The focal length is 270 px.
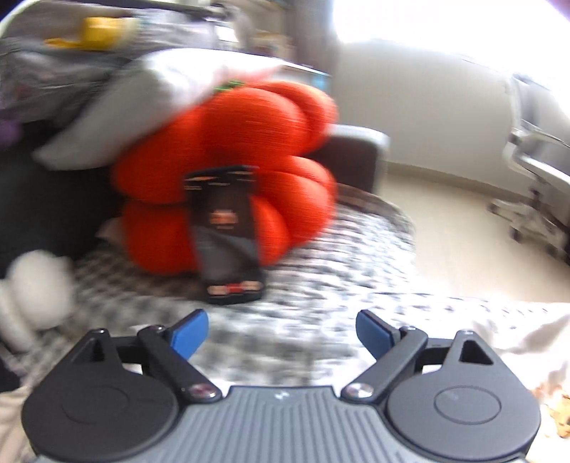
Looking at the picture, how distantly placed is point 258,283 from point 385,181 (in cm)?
168.7

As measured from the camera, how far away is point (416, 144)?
1671mm

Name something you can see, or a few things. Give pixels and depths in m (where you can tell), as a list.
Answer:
- grey pillow (143, 103): 0.223 m
- orange pumpkin cushion (231, 160): 0.280 m
- black phone (228, 235): 0.289 m
- white plush toy (32, 292)
- white shirt (527, 335)

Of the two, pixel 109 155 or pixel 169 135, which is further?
pixel 109 155

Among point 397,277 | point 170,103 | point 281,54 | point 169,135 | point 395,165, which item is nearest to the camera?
point 170,103

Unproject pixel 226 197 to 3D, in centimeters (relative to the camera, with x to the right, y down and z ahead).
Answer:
(-5.7, -5.7, 27.3)

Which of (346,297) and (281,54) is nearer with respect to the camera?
(346,297)

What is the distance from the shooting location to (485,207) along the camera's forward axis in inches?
56.25

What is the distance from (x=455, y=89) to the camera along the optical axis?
52.23 inches

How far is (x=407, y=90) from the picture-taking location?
147.9cm

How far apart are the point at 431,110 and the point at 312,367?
1.98 meters

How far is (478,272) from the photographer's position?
91.8cm

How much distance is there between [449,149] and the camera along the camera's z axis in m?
1.58

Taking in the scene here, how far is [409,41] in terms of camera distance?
1265mm

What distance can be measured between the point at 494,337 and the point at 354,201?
15.29 inches

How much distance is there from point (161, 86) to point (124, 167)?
15.9 cm

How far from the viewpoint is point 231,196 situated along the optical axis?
0.897ft

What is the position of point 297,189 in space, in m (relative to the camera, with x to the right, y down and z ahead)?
(0.023, -0.086, 0.367)
